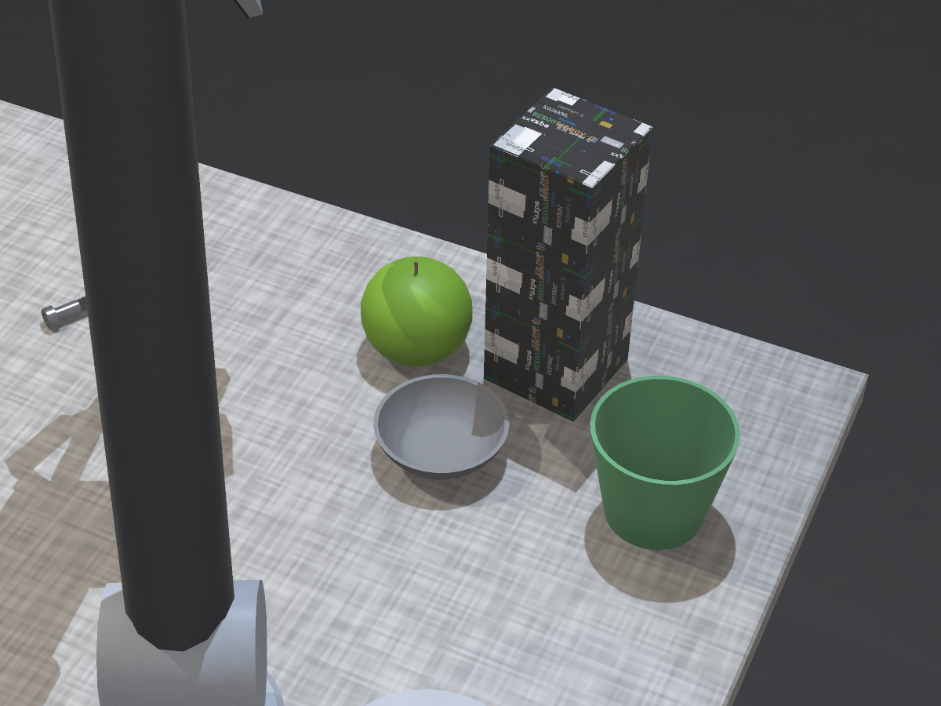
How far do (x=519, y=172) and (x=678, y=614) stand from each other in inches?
11.10

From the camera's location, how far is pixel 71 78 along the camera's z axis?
0.71 m

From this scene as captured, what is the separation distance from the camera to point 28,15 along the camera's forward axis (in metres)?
2.70

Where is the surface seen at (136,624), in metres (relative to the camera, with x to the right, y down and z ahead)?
(-0.167, 0.135, 0.865)

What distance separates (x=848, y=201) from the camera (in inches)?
94.42

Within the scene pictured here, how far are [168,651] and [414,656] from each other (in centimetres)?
19.2

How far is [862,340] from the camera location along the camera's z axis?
7.213ft

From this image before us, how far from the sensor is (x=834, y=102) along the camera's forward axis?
2.56 meters

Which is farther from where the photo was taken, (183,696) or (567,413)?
(567,413)

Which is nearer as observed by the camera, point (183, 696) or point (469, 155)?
point (183, 696)

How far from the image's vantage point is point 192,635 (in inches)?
33.97

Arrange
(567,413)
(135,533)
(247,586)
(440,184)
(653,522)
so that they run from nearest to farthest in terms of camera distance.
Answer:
(135,533)
(247,586)
(653,522)
(567,413)
(440,184)

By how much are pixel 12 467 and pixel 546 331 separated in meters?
0.35

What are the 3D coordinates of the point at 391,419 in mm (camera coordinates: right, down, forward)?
(-52, 43, 1132)

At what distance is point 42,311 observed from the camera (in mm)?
1204

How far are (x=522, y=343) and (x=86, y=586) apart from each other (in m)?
0.32

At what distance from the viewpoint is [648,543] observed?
1.07 metres
